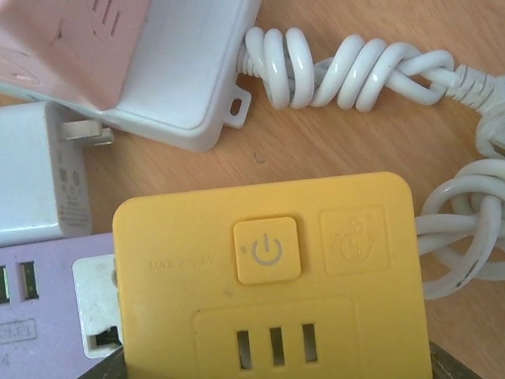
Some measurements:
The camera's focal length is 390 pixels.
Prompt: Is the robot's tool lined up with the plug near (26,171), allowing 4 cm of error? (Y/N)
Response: N

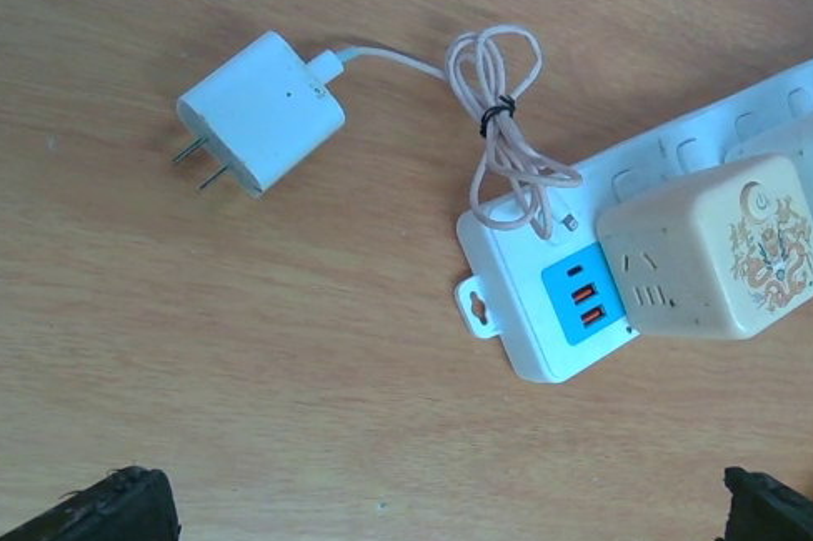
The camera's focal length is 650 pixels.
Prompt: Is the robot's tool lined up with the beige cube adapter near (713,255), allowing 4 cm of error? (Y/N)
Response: N

